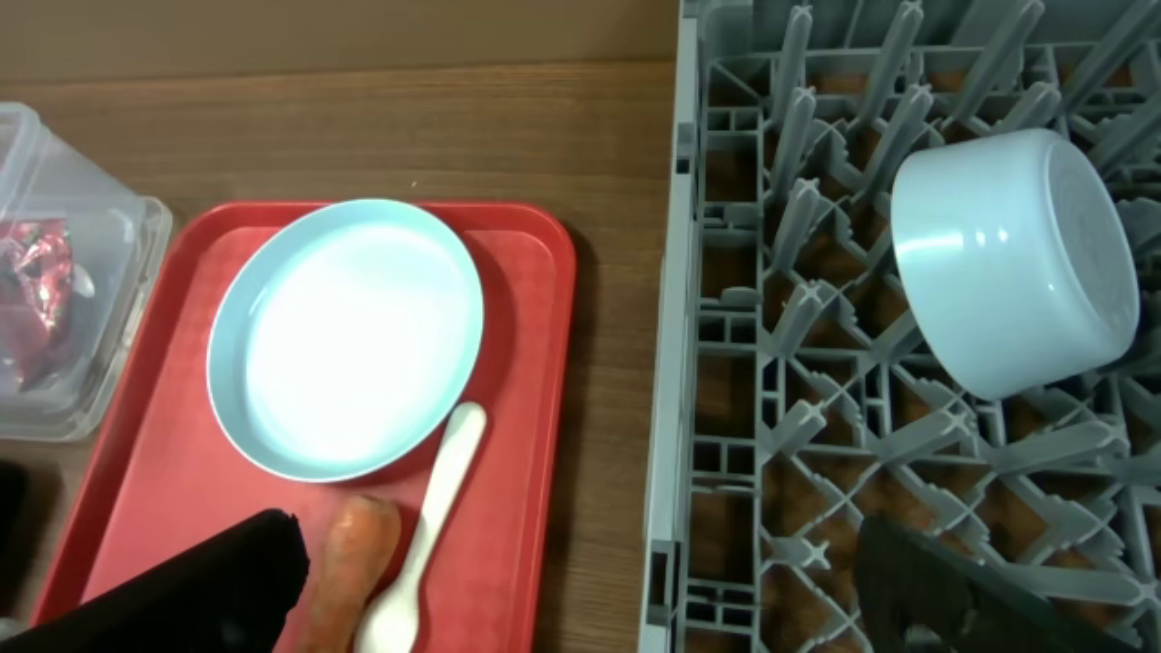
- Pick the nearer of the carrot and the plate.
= carrot
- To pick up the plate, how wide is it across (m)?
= 0.18
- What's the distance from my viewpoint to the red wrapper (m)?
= 0.37
